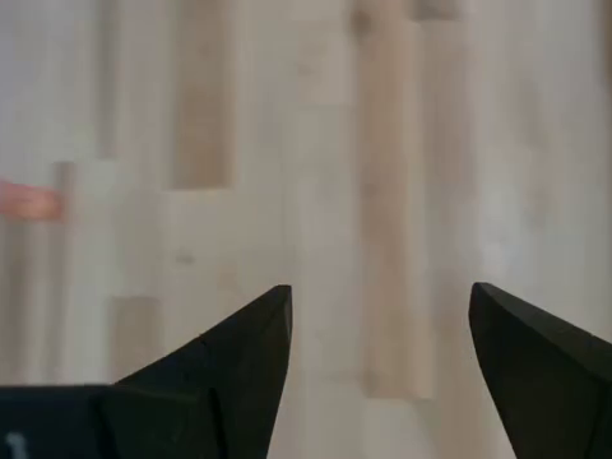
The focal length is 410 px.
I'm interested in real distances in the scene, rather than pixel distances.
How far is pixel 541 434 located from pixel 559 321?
0.021 m

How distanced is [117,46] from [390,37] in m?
0.206

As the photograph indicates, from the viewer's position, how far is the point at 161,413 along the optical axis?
0.159 ft

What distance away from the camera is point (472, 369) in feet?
0.849

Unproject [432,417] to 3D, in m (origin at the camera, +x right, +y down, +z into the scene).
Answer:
(0.083, 0.122, 0.260)

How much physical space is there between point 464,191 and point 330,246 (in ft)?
0.324

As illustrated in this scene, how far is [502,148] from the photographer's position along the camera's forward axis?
0.893ft

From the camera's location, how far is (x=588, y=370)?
0.057 metres

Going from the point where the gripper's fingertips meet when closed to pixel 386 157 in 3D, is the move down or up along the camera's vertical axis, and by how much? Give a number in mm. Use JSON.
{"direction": "up", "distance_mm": 70}

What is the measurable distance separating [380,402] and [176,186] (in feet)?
0.675

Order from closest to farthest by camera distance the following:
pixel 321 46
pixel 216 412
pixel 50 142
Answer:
pixel 216 412 < pixel 321 46 < pixel 50 142

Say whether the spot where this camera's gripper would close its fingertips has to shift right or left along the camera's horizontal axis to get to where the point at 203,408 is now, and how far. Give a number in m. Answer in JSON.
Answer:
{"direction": "left", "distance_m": 0.035}

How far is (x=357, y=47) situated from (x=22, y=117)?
25.8 centimetres

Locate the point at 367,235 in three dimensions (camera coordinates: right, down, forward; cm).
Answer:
(4.3, 0.4, 28.0)

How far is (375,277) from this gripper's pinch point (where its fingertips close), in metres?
0.171

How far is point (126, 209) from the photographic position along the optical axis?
310mm

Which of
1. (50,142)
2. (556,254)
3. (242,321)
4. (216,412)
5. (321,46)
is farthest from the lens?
(50,142)

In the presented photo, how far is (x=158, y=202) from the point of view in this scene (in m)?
0.307

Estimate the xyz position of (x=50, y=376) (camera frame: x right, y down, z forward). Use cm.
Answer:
(-17.8, 10.3, 30.4)

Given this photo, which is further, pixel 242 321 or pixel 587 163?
pixel 587 163

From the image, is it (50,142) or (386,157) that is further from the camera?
(50,142)

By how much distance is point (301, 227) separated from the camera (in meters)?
0.288

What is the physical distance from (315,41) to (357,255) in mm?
160

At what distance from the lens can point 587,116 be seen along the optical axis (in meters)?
0.265

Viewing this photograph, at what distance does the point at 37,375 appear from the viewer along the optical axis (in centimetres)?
30.6

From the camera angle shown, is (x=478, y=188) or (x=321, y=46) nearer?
(x=478, y=188)

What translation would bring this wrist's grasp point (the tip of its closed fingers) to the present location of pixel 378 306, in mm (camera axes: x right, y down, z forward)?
(28, 32, 166)
